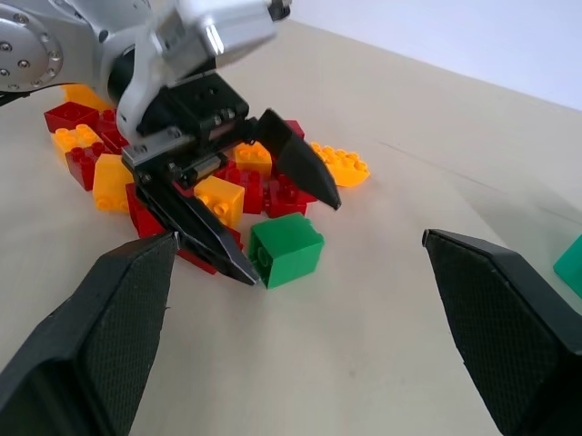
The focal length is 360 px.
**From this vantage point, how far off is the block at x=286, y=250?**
0.211 m

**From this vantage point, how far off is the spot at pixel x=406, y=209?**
0.299 m

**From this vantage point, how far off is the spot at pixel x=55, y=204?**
0.251 m

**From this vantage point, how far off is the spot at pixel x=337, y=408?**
0.172 m

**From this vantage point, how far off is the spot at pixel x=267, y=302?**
0.214 m

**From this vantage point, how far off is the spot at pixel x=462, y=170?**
0.360 m

